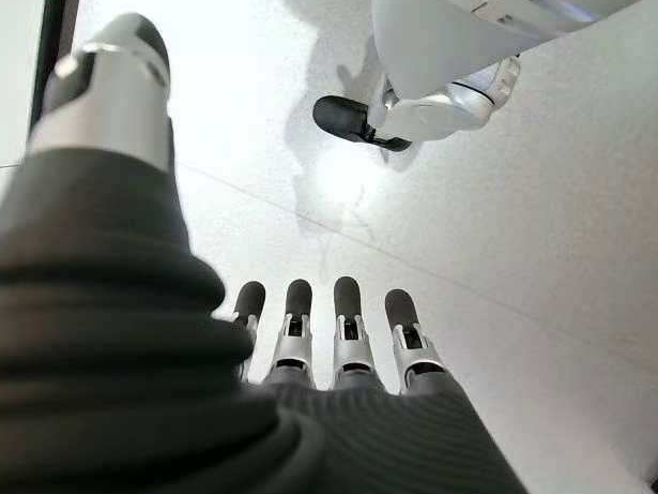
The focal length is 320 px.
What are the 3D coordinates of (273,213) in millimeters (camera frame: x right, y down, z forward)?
(-127, -74, 702)

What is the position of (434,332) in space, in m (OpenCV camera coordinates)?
(0.249, 0.205, 0.773)

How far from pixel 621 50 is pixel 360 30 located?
471 mm

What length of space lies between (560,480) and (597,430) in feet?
0.68

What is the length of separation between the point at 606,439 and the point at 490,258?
0.67 metres

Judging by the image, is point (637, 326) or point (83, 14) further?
point (637, 326)

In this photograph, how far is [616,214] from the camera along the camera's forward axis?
27.11 inches

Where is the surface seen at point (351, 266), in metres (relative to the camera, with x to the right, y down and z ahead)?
(0.050, 0.045, 0.732)

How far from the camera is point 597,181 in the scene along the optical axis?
2.189 ft

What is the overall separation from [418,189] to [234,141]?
398mm

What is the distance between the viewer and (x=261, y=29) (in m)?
0.57

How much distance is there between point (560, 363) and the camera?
81.0cm

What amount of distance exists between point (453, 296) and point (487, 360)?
0.20 metres

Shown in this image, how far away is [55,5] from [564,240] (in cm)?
106.8

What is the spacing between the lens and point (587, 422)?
0.88 meters

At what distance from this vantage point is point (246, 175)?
675 mm

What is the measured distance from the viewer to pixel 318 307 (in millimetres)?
767

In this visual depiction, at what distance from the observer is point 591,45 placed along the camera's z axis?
58.5 centimetres

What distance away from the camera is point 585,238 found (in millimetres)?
706

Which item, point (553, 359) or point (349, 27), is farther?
point (553, 359)
